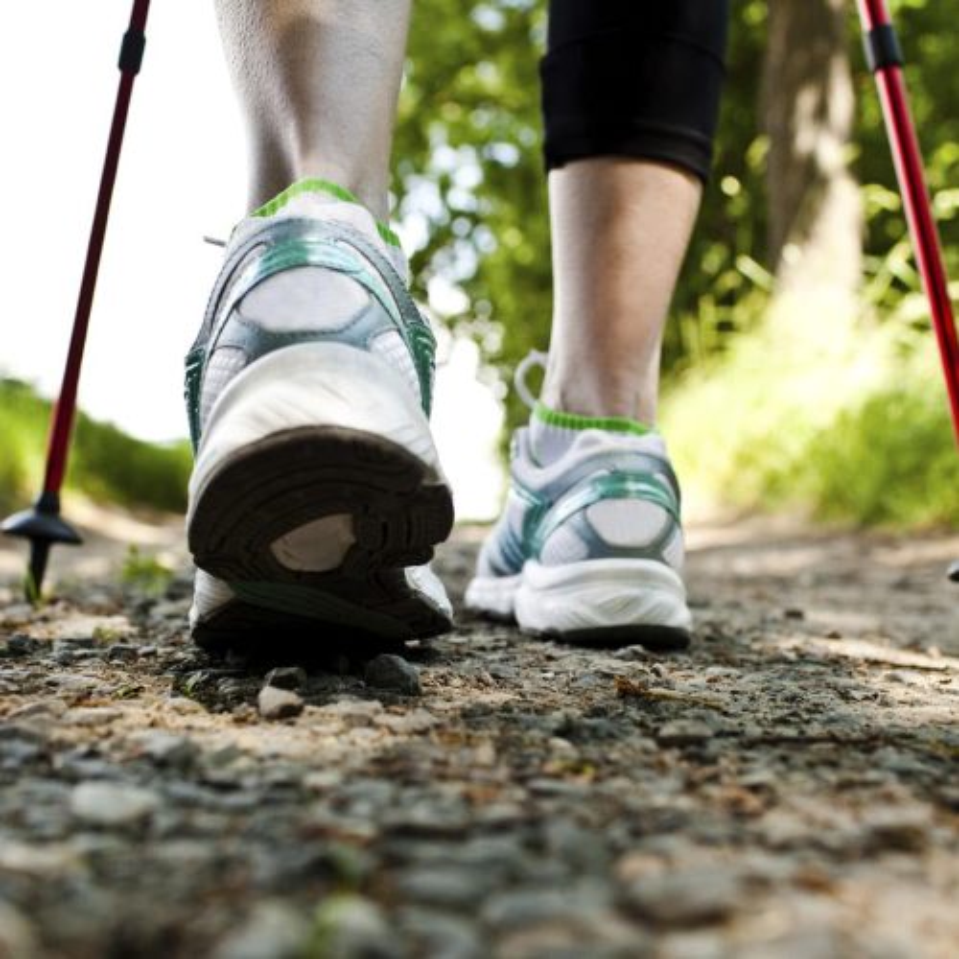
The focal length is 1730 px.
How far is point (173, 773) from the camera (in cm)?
45.3
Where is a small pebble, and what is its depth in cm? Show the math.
Pixel: (685, 896)
Opposite edges: (626, 900), (741, 892)
Span in pixels = sqrt((741 - 626)^2 + (900 - 892)^2) = 115 px
Actual span: about 2.5 cm
Distance = focal length * actual span / span in pixels = 1730 * 2.5 / 115 = 37.6 cm
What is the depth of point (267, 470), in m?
0.51
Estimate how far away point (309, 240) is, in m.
0.55
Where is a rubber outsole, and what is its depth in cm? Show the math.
Pixel: (309, 497)
Opposite edges: (188, 539), (451, 528)
Span in pixels = sqrt((451 - 188)^2 + (539 - 528)^2) = 263 px
Actual span: about 8.0 cm
Distance = focal length * actual span / span in pixels = 1730 * 8.0 / 263 = 52.6 cm
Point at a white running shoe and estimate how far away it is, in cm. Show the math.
Pixel: (313, 434)
Opposite edges: (309, 181), (317, 641)
Span in pixels = sqrt((317 - 309)^2 + (641 - 181)^2) = 460 px
Actual span: about 14.3 cm
Distance = focal length * actual span / span in pixels = 1730 * 14.3 / 460 = 53.8 cm
